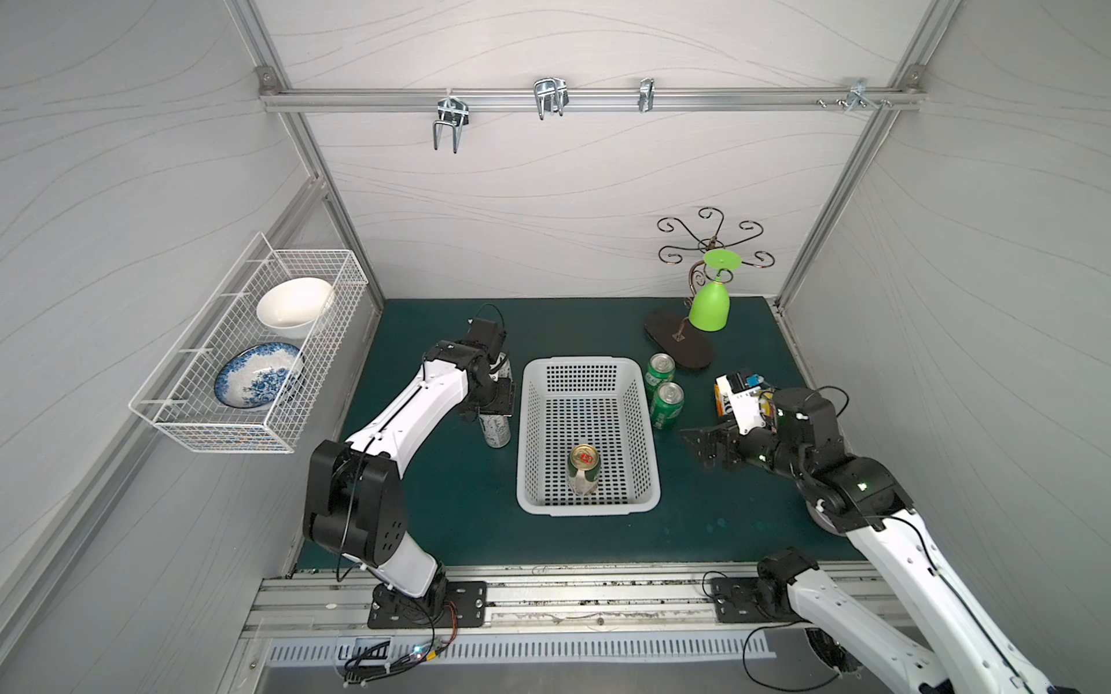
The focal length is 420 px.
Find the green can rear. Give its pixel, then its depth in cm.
(661, 368), 96.1 cm
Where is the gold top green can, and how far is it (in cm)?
(584, 461), 80.8 cm
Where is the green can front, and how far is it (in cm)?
(669, 397), 91.0 cm
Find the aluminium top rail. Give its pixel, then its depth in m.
(835, 97), 0.819 m
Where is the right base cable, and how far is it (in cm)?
(743, 655), 67.7 cm
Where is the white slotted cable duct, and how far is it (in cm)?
(365, 646), 73.1 cm
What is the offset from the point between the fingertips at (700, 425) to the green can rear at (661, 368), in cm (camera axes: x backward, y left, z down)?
-23.1, 1.5, -8.4
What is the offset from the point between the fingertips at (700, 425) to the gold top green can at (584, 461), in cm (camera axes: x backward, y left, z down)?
-7.8, 19.6, 8.5
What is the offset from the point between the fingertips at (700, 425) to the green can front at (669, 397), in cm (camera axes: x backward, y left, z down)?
-18.1, 1.0, -2.4
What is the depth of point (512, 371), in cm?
96.0
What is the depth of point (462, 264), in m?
1.178
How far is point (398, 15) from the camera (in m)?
0.748
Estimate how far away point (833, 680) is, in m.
0.686
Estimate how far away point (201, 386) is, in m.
0.614
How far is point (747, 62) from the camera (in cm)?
80.9
